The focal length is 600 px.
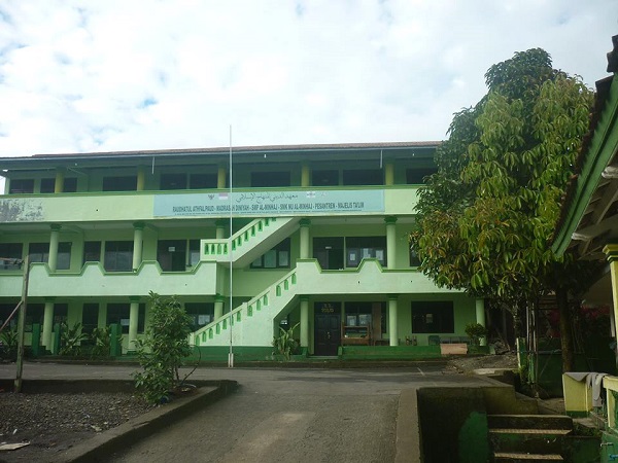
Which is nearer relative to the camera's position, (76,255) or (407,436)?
(407,436)

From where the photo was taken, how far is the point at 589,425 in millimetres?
9289

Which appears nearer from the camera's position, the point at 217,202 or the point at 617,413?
the point at 617,413

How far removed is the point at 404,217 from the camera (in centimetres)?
2505

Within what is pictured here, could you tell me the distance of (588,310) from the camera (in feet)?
63.7

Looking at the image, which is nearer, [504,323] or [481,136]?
[481,136]

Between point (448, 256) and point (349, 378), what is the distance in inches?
166

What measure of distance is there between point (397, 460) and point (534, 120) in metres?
8.98

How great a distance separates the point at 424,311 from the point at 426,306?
0.24 m

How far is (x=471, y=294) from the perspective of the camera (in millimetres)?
14594

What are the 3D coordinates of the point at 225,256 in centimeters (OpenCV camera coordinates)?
(-340, 102, 2442)

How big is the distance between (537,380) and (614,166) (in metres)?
8.96

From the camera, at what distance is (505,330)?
2527 cm

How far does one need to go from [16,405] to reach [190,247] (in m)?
18.9

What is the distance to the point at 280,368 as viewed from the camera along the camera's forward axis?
19750mm

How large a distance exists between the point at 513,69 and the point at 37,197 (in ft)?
68.6

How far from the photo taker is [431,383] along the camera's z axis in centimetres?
1203

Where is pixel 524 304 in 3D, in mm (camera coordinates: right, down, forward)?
(5375, 1809, 15008)

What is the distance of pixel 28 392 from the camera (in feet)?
33.1

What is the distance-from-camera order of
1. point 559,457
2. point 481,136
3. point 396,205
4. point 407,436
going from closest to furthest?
point 407,436, point 559,457, point 481,136, point 396,205

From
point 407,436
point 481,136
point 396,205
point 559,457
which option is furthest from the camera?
point 396,205

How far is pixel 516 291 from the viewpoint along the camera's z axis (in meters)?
12.3

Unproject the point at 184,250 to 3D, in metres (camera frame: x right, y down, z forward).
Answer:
(-5.67, 0.87, 27.53)
